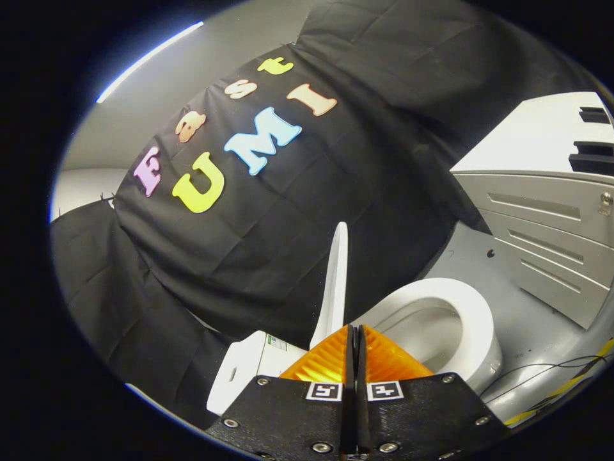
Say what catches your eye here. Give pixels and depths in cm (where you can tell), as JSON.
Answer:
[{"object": "white toilet", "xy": [468, 333]}, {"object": "cistern", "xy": [245, 371], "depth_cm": 38.9}, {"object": "grey-white cabinet", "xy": [552, 217]}, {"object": "white lid", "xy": [335, 282]}]

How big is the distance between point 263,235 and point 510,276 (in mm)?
1259

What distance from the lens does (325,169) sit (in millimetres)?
1077

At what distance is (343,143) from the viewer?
106.6cm

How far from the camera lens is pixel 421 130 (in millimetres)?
925

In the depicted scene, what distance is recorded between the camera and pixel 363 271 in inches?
43.92

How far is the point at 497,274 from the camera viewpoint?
2.191ft

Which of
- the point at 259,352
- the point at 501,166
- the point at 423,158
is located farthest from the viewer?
the point at 423,158

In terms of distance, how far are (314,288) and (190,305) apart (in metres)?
0.809

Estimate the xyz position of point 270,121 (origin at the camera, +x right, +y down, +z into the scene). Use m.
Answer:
(-0.249, -0.709, 1.055)

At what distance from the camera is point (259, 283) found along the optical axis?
1.106 metres

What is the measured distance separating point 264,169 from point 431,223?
104.5cm

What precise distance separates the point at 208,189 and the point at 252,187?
271mm

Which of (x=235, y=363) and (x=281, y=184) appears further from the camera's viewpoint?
(x=281, y=184)

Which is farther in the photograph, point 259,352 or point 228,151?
point 228,151

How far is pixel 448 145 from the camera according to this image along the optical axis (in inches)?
33.58

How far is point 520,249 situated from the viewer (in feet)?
1.053

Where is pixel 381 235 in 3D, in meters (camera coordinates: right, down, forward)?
(0.411, 0.033, 1.108)
